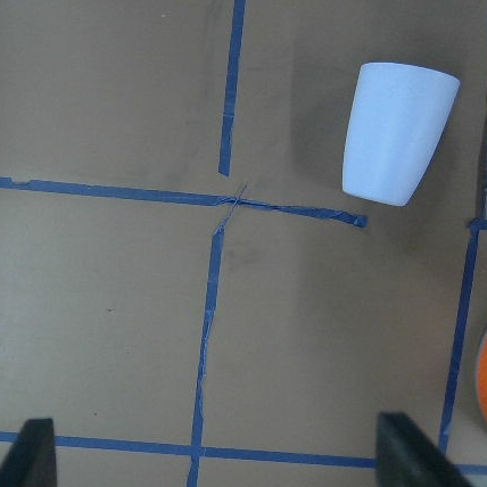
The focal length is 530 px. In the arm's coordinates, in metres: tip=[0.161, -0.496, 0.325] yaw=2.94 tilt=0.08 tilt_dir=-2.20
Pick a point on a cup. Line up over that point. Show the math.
Cup: pixel (402, 104)
Spot straight below the gripper: (178, 288)
Offset right in the picture ≈ 0.175 m
Offset up in the picture ≈ 0.149 m
Picture right, in the arm's axes = (cos(yaw), sin(yaw)) = (cos(2.94), sin(2.94)) = (-0.980, 0.200)
Picture up, in the arm's axes = (-sin(yaw), cos(yaw)) = (-0.200, -0.980)
Move = offset right × picture right + offset up × picture up = 0.175 × (-0.980, 0.200) + 0.149 × (-0.200, -0.980) = (-0.201, -0.111) m
Goal = tip + move = (0.161, -0.496) + (-0.201, -0.111) = (-0.040, -0.607) m
Length of the move = √((-0.201)² + (-0.111)²) = 0.230 m
Lined up already (within 0.02 m)? 0.230 ≥ 0.02, so no
